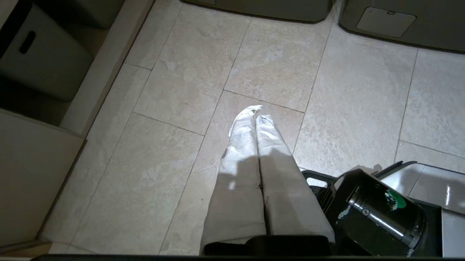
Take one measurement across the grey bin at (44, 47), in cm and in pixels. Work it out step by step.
Real size: about 24.9 cm
Opposite edges: (25, 85), (57, 24)
Apparent size = sqrt((57 - 25)^2 + (85 - 24)^2) = 69 px
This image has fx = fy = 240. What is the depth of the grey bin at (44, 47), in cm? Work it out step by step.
Distance from the camera = focal length * real size / apparent size = 240 * 24.9 / 69 = 86.6 cm
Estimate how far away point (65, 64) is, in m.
0.917
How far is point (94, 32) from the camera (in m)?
1.093
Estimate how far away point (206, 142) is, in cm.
93.6
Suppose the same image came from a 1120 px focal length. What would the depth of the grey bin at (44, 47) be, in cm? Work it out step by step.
Distance from the camera = focal length * real size / apparent size = 1120 * 24.9 / 69 = 404.2 cm
